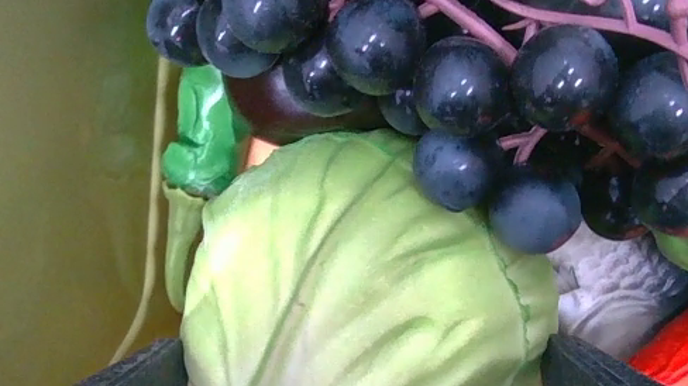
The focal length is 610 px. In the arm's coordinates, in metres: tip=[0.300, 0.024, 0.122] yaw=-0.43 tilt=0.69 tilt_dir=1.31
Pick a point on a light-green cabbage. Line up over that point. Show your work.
Light-green cabbage: at (370, 313)
Going straight down, the gripper lands at: (365, 349)
Gap right in the picture ≈ 0.005 m
Gap up in the picture ≈ 0.015 m
Picture right, in the arm's axes = (cos(yaw), sin(yaw)) = (cos(-0.43), sin(-0.43)) = (0.909, -0.417)
Picture up, in the arm's axes = (-sin(yaw), cos(yaw)) = (0.417, 0.909)
Move = gap right * picture right + gap up * picture up = 0.005 * (0.909, -0.417) + 0.015 * (0.417, 0.909) = (0.011, 0.012) m
Goal = tip + move = (0.300, 0.024) + (0.011, 0.012) = (0.311, 0.036) m
Distance to move = sqrt(0.011^2 + 0.012^2) = 0.016 m
Lined up before the move (within 0.02 m)? 0.016 < 0.02, so yes
